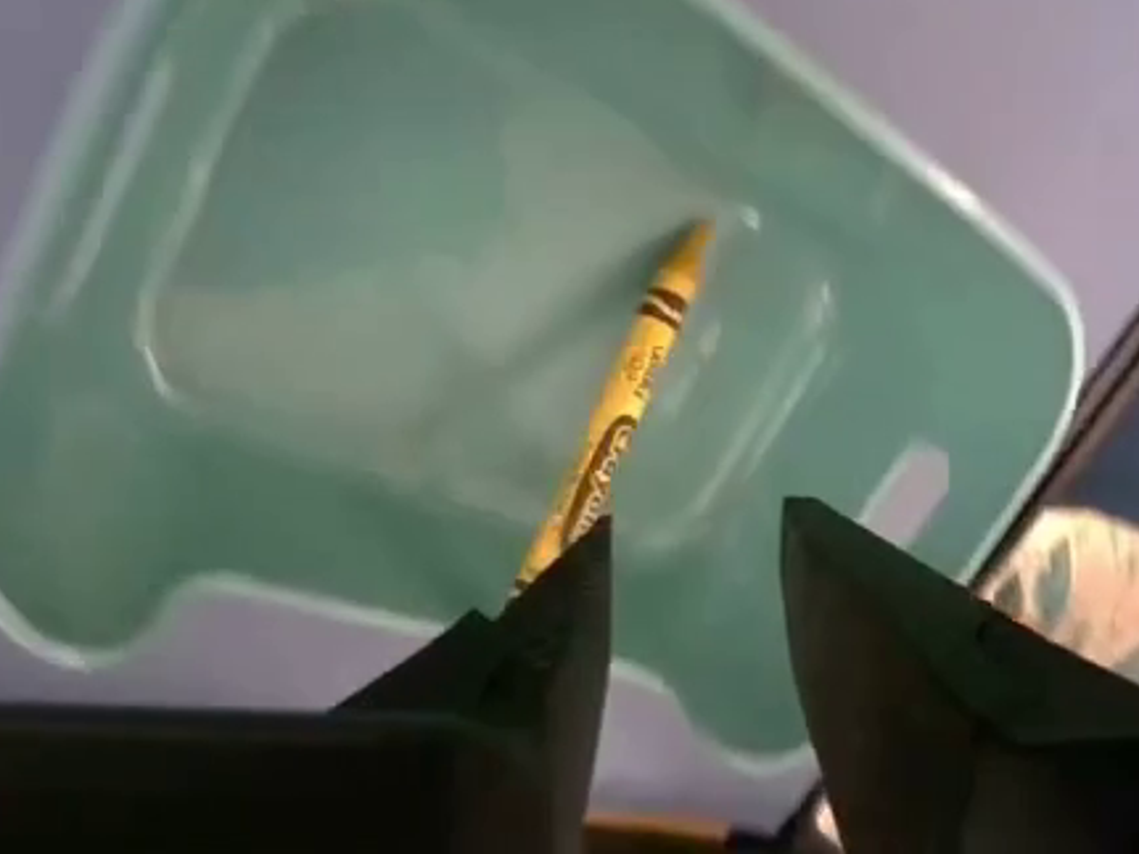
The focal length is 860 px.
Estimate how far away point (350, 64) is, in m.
0.14
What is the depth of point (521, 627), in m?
0.07
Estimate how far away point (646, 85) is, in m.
0.17
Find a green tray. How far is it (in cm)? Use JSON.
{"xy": [421, 99], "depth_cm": 14.8}
